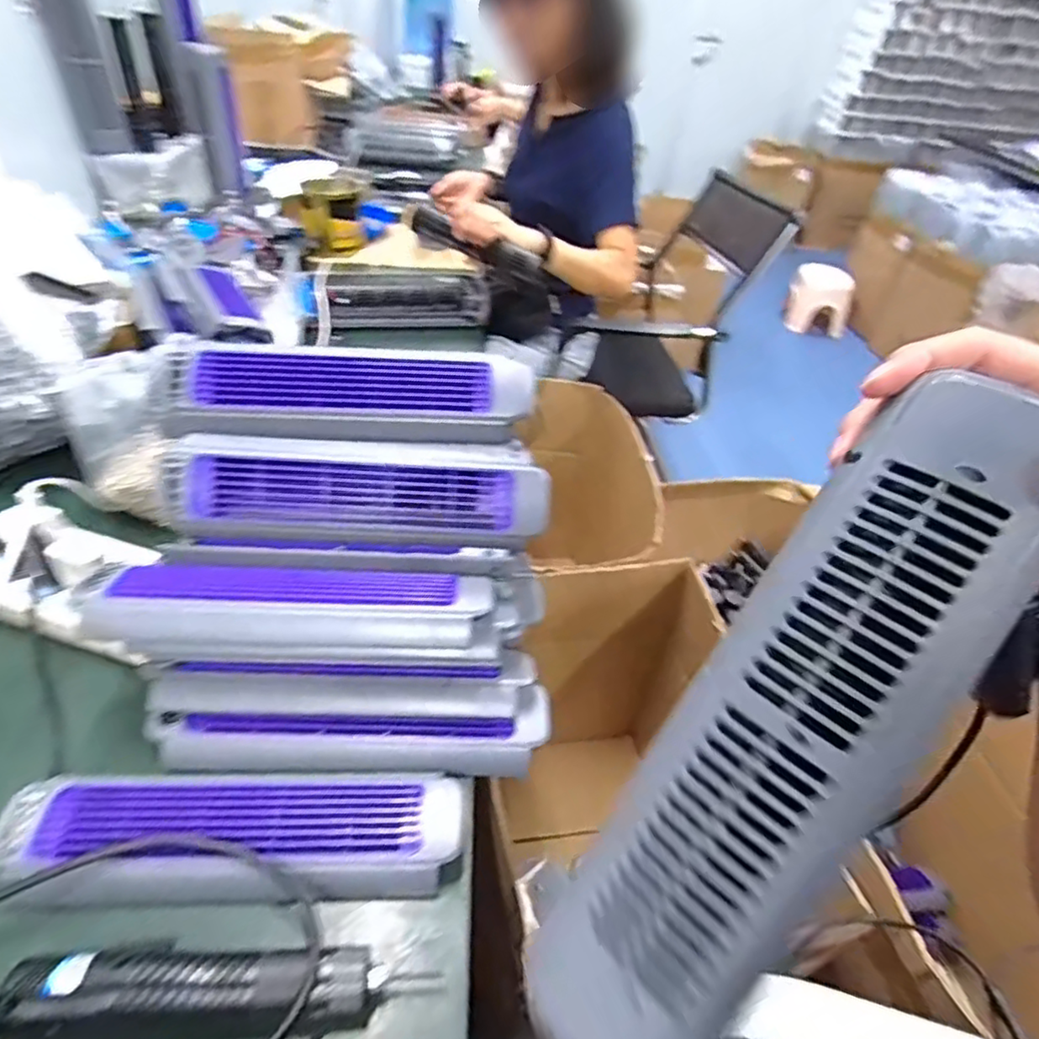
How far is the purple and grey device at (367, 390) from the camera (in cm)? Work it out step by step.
Endpoints: (152, 388), (536, 395)
Physical span: about 34.0 cm
Apparent span = sqrt((536 - 152)^2 + (395 - 388)^2) = 384 px
Focal length: about 640 px
Distance from the camera = focal length * physical span / apparent span = 640 * 34.0 / 384 = 56.7 cm
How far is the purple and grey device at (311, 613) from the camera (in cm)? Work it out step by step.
Endpoints: (78, 608), (492, 608)
Physical span: about 31.6 cm
Apparent span = 492 - 78 = 414 px
Distance from the camera = focal length * physical span / apparent span = 640 * 31.6 / 414 = 48.9 cm
